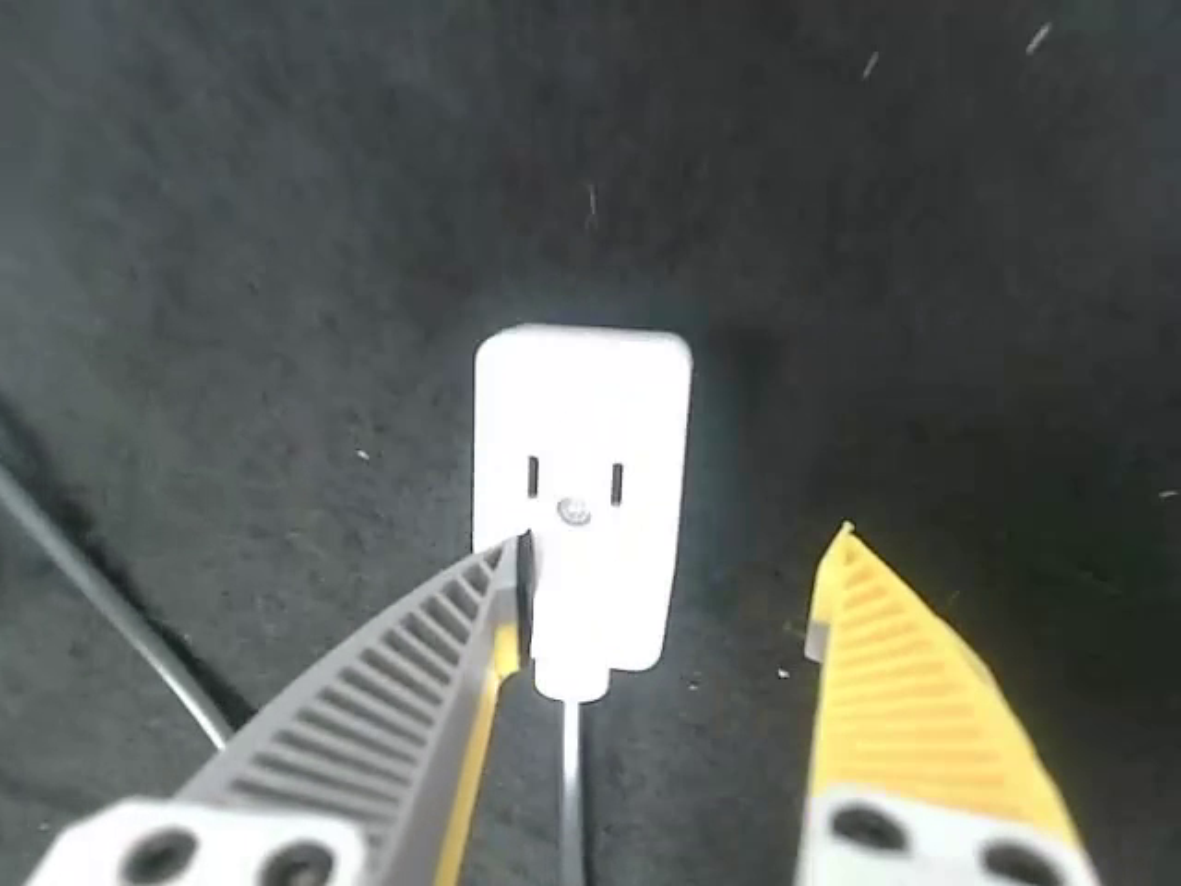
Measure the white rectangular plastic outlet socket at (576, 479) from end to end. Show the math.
Physical size: about 5.6 cm
Edge pixels: (563, 701), (585, 329)
Size in pixels = sqrt((585 - 563)^2 + (701 - 329)^2) = 373 px
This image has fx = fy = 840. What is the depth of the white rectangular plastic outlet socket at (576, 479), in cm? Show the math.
Depth = focal length * physical size / size in pixels = 840 * 5.6 / 373 = 12.6 cm
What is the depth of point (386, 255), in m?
0.137
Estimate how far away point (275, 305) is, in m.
0.140
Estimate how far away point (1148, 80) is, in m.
0.118
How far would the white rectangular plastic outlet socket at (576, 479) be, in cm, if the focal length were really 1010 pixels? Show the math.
Depth = focal length * physical size / size in pixels = 1010 * 5.6 / 373 = 15.2 cm
